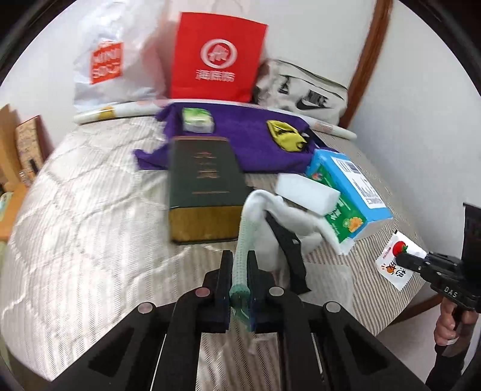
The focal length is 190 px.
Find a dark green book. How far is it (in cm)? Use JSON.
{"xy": [207, 189], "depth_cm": 16.3}
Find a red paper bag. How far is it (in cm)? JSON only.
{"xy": [224, 75], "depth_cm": 39.4}
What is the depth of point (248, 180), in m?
0.282
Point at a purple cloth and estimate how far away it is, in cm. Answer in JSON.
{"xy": [241, 124], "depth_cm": 39.8}
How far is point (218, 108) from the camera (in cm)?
38.1
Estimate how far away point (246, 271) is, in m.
0.095
